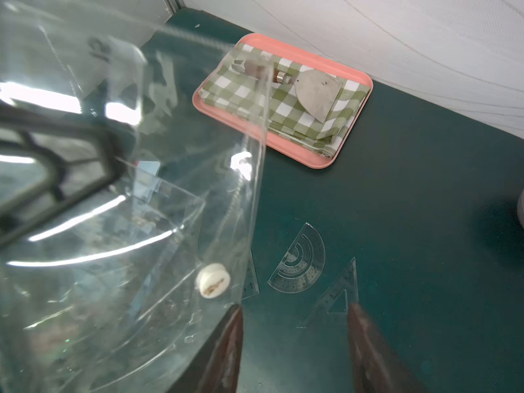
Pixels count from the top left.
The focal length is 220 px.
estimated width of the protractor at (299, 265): 5.8 cm
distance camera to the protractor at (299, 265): 32.6 cm
